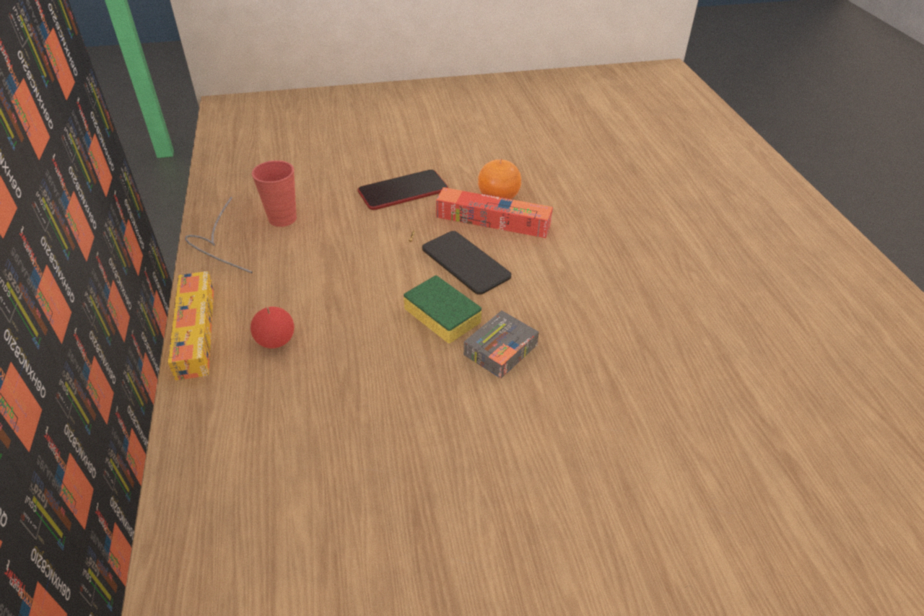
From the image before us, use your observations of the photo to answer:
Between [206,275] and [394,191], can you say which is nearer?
[206,275]

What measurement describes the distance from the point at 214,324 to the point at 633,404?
61.3 cm

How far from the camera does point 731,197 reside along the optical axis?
127.7cm

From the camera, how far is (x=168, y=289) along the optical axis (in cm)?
185.3

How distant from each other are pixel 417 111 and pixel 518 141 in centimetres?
24.8

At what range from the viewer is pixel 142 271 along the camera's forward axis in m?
1.64

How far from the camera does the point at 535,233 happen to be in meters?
1.18

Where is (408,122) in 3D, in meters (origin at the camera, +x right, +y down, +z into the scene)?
(-0.115, -0.399, 1.472)

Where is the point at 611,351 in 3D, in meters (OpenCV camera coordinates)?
(0.215, 0.063, 0.985)

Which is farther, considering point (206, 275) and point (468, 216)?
point (468, 216)

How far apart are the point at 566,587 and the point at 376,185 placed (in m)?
0.81

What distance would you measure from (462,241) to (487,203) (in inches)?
3.38

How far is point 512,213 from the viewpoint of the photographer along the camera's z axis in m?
1.17

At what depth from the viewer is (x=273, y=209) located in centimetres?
116.4

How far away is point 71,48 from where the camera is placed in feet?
4.49

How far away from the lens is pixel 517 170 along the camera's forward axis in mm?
1224

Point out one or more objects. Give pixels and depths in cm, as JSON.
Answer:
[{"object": "sponge", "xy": [442, 309], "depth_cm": 100.0}]

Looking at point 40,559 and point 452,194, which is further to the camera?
point 452,194
